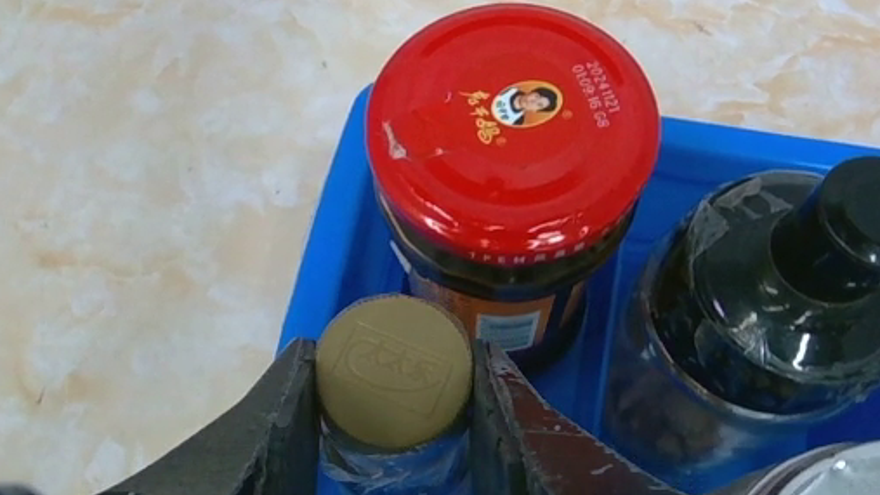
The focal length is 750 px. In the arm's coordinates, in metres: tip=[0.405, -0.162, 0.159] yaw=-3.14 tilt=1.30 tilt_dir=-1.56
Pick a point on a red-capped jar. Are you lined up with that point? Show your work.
Red-capped jar: at (514, 112)
Going straight down, the gripper lands at: (395, 361)
Offset right in the picture: about 0.026 m
Offset up in the picture: about 0.055 m
Picture right, in the arm's axes = (cos(yaw), sin(yaw)) = (cos(-3.14), sin(-3.14)) = (-1.000, -0.002)
Picture up, in the arm's axes = (-sin(yaw), cos(yaw)) = (0.002, -1.000)
Move = offset right * picture right + offset up * picture up = 0.026 * (-1.000, -0.002) + 0.055 * (0.002, -1.000) = (-0.026, -0.055) m
New position = tip + move = (0.405, -0.162) + (-0.026, -0.055) = (0.379, -0.217) m
Distance to move = sqrt((-0.026)^2 + (-0.055)^2) = 0.061 m
Lined up (within 0.02 m)? 0.061 >= 0.02, so no
